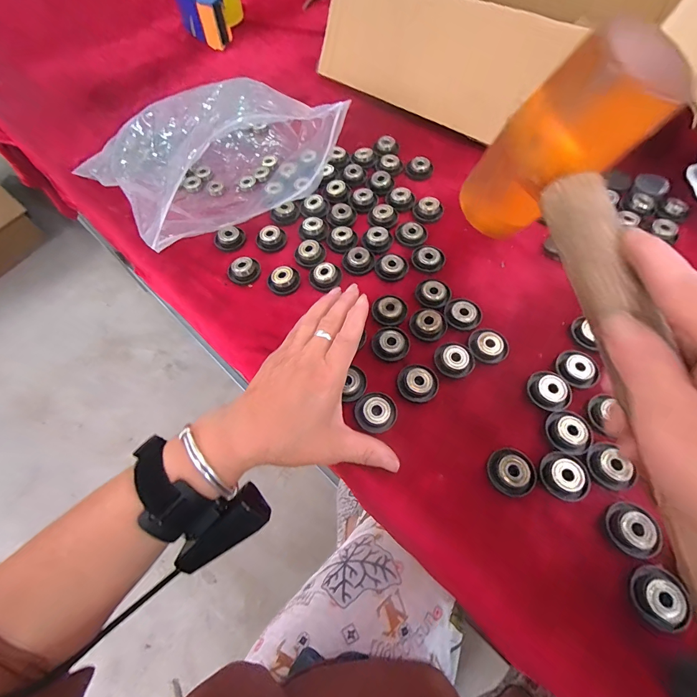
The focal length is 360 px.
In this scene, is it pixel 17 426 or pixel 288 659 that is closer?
pixel 288 659

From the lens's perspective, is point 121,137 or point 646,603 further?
point 121,137

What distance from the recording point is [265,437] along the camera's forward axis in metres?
0.24

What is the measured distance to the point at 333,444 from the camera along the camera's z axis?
25.7cm

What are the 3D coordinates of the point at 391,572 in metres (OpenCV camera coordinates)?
(0.042, 0.223, 0.361)

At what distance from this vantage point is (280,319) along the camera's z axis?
330 millimetres

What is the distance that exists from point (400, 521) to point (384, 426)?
70 millimetres

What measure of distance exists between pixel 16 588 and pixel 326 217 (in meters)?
0.38

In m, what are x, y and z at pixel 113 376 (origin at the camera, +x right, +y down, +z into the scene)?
(-0.754, 0.089, 1.123)

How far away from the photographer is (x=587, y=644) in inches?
8.93

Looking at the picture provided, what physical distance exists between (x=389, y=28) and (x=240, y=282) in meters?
0.39

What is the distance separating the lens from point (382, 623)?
1.120 feet

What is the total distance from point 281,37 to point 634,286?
29.48 inches

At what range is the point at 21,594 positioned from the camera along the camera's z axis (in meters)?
0.20

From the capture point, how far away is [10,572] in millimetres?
205

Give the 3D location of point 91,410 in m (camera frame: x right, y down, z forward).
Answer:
(-0.823, 0.199, 1.121)

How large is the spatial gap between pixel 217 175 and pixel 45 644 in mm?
451

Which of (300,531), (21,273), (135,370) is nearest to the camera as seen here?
(300,531)

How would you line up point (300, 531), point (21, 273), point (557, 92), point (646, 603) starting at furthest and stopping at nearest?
point (21, 273)
point (300, 531)
point (646, 603)
point (557, 92)

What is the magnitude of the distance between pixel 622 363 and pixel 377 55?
510mm

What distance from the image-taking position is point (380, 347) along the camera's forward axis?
1.028 feet

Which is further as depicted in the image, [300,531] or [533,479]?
[300,531]

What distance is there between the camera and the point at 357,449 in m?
0.26
